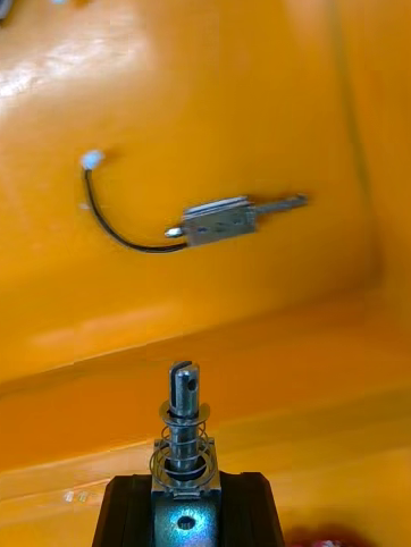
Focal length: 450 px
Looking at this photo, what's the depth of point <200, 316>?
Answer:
222 mm
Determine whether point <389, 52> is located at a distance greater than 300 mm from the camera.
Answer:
No
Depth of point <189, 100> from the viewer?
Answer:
185 mm
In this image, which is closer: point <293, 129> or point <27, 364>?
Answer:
Point <293, 129>
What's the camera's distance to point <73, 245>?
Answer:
210 mm
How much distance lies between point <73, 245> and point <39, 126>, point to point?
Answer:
55 mm
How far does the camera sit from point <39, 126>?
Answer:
190 mm
